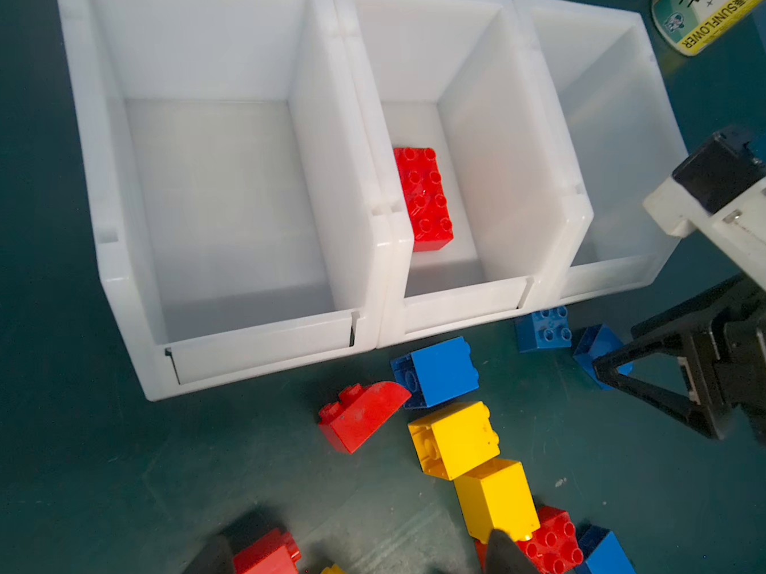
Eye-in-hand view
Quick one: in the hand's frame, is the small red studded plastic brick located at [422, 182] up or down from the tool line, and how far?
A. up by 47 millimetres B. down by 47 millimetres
A
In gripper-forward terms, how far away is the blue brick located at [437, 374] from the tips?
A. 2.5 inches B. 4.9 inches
B
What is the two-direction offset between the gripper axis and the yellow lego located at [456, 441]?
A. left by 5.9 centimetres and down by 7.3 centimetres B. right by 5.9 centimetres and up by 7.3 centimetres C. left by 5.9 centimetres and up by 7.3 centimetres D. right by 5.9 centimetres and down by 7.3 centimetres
D
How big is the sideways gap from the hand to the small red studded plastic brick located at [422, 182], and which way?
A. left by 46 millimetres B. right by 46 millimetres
B
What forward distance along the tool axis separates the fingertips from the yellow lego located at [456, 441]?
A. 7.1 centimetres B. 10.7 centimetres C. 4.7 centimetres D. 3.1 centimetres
B
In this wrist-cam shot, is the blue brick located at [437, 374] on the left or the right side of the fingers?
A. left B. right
B
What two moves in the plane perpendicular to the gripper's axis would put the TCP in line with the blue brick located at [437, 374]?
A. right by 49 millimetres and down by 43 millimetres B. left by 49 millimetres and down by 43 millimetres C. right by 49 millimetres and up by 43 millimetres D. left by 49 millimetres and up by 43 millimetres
A
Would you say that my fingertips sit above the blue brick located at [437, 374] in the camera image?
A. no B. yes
A
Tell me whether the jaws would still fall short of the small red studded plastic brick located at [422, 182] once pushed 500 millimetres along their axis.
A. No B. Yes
A
